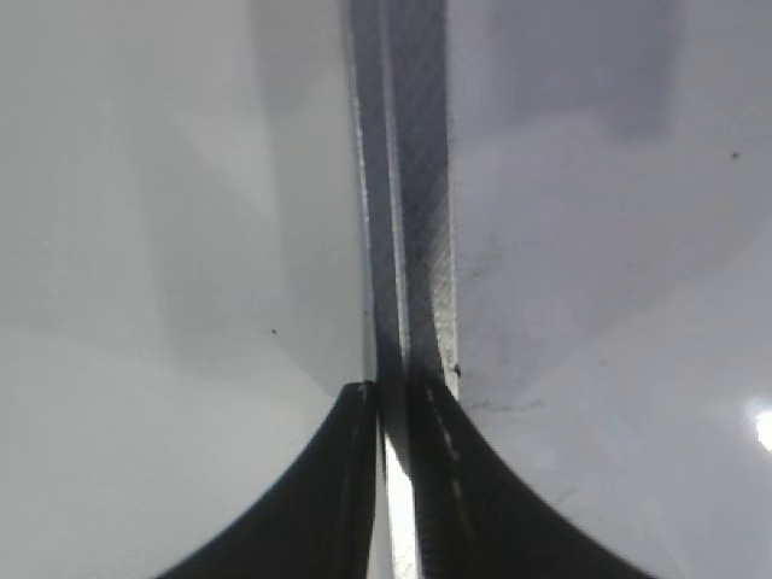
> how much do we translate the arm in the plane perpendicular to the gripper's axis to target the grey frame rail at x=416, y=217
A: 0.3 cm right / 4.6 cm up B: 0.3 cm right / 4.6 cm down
A
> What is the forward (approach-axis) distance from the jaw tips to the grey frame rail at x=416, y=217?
0.7 cm.
